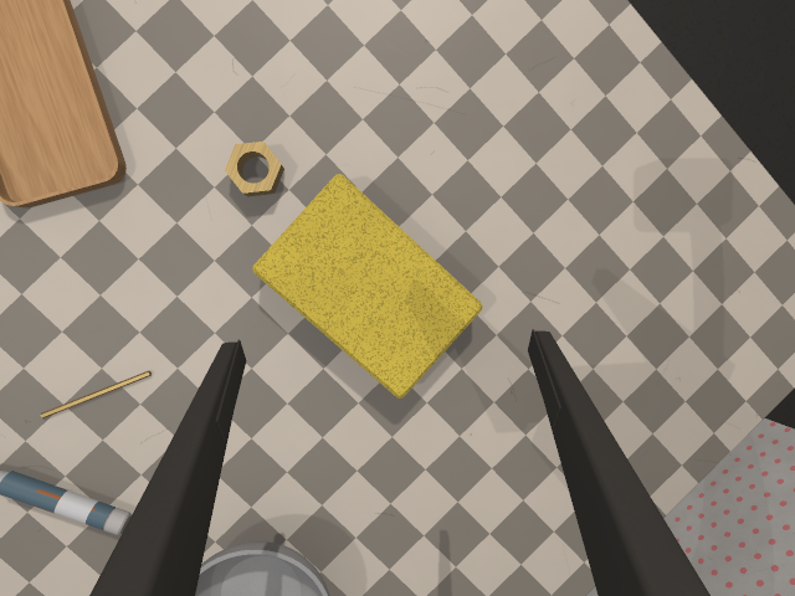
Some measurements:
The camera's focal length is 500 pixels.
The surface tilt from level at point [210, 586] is 41°.
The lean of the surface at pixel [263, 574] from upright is 90°.
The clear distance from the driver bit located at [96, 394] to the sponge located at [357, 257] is 8.2 centimeters.
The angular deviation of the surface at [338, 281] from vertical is 90°.
